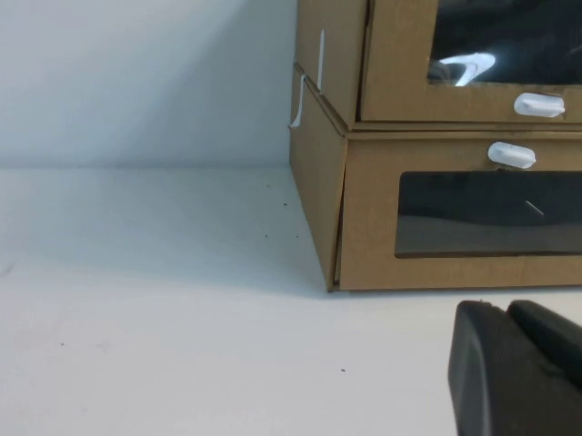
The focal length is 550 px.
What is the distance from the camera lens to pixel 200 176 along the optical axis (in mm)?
698

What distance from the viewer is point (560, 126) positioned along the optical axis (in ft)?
1.337

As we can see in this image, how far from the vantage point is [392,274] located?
17.87 inches

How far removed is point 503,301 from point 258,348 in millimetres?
213

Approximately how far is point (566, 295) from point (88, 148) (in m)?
0.568

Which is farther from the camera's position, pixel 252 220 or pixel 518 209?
pixel 252 220

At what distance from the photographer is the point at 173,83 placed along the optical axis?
27.01 inches

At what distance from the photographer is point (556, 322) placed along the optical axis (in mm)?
104

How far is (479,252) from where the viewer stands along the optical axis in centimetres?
46.1

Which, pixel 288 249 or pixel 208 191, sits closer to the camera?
pixel 288 249

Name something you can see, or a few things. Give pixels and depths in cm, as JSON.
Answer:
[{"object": "white table", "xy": [146, 301], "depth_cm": 44.5}, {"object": "shoe box", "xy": [400, 54], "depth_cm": 37.1}]

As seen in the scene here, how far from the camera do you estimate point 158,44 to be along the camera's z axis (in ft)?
2.176

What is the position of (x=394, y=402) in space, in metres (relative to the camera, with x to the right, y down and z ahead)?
(0.070, 0.114, 0.355)

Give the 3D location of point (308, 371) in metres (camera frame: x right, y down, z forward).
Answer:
(0.016, 0.100, 0.378)

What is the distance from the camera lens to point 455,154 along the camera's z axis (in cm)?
41.2

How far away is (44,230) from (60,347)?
19.5 cm

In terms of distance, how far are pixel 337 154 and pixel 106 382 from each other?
8.94 inches

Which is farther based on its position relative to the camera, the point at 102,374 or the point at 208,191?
the point at 208,191
